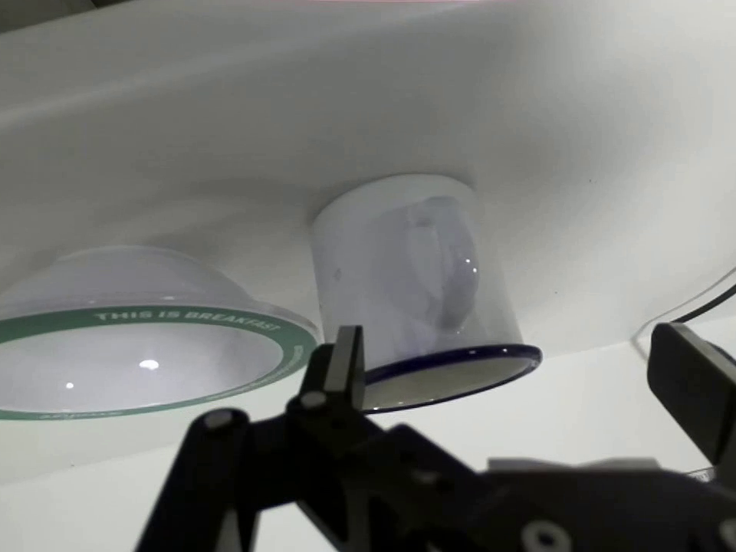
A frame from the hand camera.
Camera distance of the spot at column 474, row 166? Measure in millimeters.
215 mm
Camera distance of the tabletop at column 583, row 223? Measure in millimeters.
288 mm
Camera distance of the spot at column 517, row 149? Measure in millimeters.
209 mm
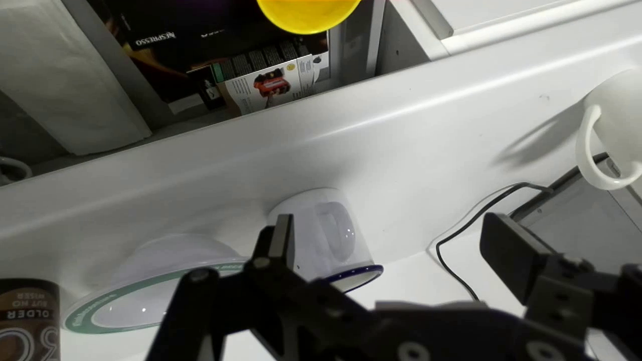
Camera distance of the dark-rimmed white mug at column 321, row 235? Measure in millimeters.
276 mm
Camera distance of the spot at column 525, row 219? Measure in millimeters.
697 mm
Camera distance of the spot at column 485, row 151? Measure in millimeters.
360 mm
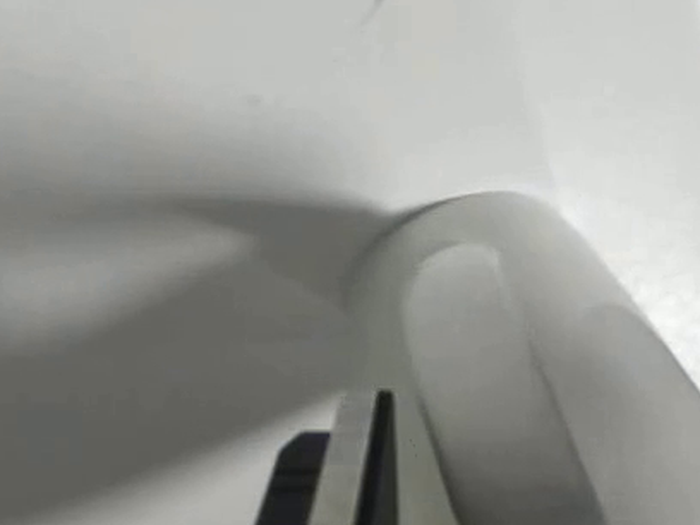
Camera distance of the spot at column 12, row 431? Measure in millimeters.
239 mm
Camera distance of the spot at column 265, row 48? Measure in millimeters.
174 mm
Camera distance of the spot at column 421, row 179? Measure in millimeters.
208 mm
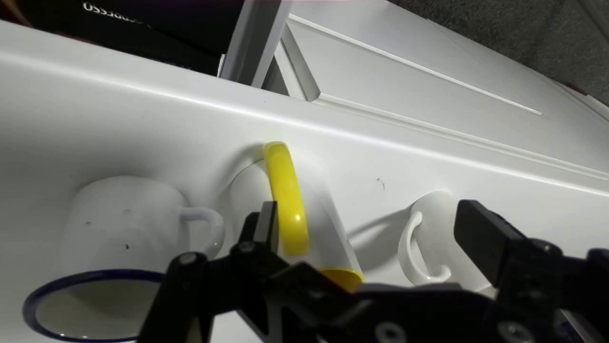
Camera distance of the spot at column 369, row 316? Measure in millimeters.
75 mm
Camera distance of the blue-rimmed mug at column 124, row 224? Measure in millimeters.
194 mm
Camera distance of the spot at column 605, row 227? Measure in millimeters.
521 mm
